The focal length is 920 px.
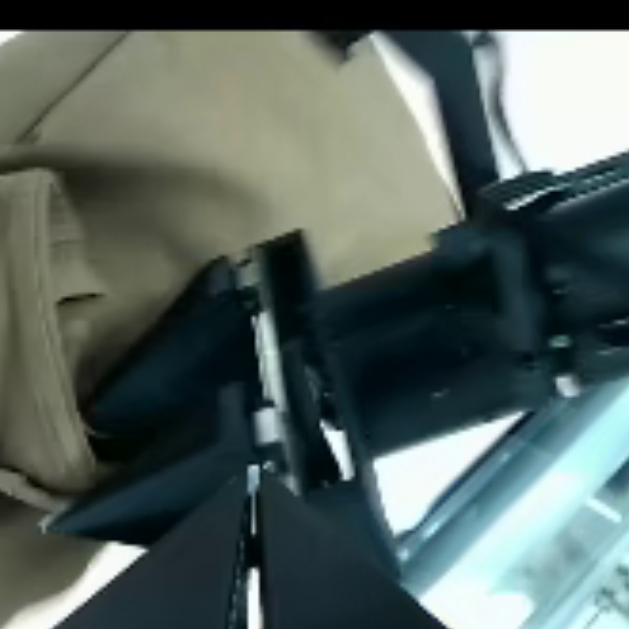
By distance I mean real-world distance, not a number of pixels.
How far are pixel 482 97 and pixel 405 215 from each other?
7.7 cm

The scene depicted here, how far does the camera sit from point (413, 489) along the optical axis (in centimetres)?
51.9

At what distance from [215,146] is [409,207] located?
0.398 ft

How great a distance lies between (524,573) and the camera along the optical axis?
22.87 inches

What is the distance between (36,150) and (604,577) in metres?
0.465

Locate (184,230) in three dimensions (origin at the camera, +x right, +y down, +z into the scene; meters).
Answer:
(-0.056, -0.036, 0.397)

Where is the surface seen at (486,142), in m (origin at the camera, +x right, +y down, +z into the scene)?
(0.090, -0.091, 0.498)

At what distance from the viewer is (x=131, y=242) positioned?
385mm

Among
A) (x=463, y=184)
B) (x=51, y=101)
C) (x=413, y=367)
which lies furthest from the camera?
(x=463, y=184)

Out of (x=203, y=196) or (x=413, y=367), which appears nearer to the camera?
(x=413, y=367)

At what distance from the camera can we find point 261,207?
0.418 metres

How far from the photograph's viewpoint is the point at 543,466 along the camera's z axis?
57.6cm

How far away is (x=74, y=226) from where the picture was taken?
36.3cm

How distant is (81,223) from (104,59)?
0.215 feet

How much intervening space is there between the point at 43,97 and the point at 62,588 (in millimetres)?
209

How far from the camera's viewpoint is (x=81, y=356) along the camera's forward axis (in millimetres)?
361

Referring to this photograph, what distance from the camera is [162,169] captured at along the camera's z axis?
0.382 m

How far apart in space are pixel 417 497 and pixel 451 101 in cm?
21.8

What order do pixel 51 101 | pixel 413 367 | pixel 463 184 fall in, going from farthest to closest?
pixel 463 184, pixel 51 101, pixel 413 367

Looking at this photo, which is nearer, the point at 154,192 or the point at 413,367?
the point at 413,367

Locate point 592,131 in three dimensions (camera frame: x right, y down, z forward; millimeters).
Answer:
(160, -105, 547)

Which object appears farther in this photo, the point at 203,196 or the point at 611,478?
the point at 611,478

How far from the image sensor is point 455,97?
1.576ft
